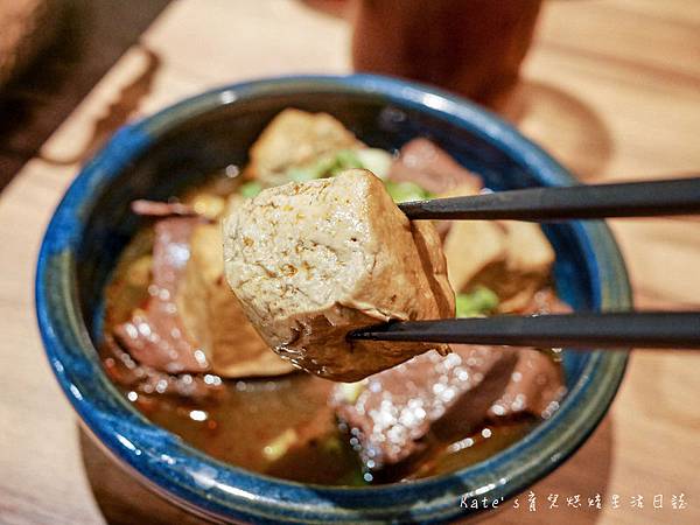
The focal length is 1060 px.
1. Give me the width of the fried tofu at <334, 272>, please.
About 3.8 centimetres.
